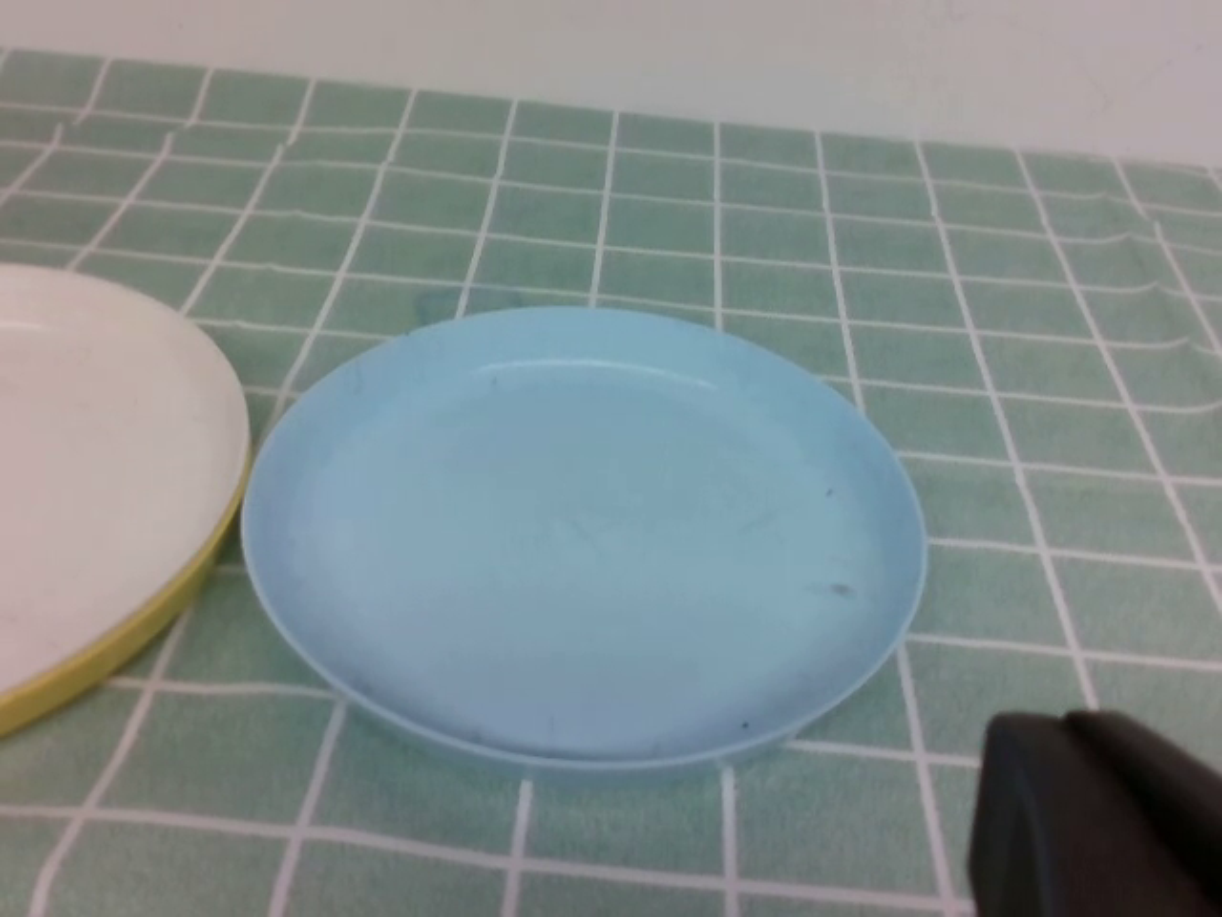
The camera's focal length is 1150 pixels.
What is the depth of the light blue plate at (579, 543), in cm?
31.8
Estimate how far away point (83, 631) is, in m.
0.298
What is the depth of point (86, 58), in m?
0.571
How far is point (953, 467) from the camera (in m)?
0.387
